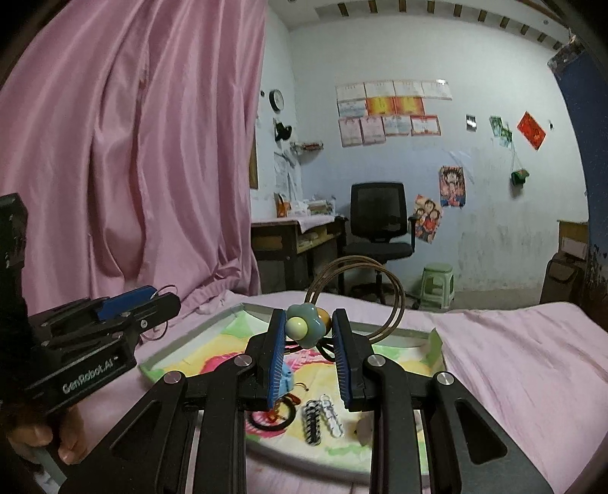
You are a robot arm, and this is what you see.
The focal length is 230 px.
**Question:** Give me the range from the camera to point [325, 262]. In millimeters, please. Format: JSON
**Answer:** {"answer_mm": 2167}

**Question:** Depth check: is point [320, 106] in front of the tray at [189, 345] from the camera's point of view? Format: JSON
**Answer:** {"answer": false}

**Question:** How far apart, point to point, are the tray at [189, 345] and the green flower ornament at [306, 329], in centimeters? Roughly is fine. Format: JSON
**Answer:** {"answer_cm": 28}

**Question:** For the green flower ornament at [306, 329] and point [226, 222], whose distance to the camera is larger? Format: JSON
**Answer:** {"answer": "point [226, 222]"}

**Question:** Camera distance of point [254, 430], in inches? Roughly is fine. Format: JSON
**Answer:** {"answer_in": 7}

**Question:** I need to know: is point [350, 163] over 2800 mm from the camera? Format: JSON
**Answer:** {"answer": false}

